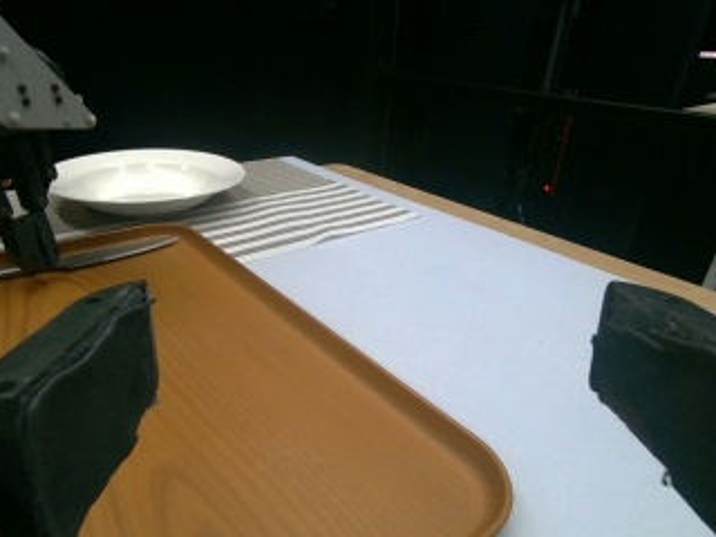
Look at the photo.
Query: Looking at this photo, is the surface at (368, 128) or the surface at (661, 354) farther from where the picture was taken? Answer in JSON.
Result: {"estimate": "surface at (368, 128)"}
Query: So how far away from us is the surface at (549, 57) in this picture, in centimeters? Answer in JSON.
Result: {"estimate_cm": 165.9}
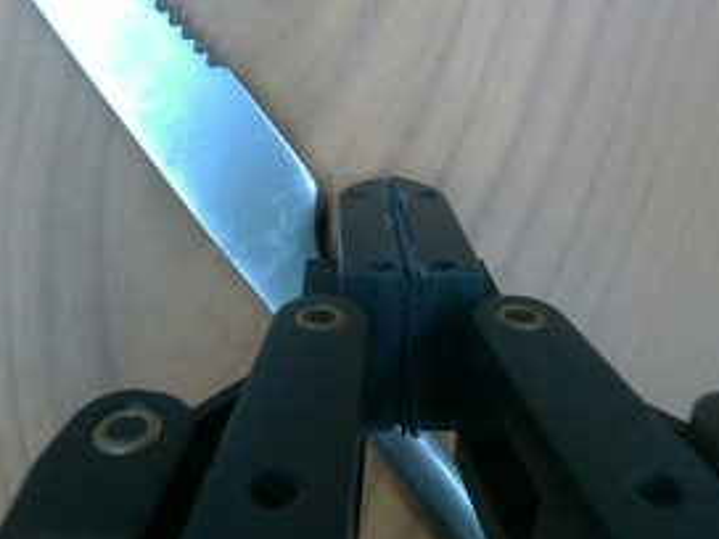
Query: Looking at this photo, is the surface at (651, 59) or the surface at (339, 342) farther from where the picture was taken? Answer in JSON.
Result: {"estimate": "surface at (651, 59)"}
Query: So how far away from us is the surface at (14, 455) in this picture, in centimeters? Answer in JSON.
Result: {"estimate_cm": 11.5}
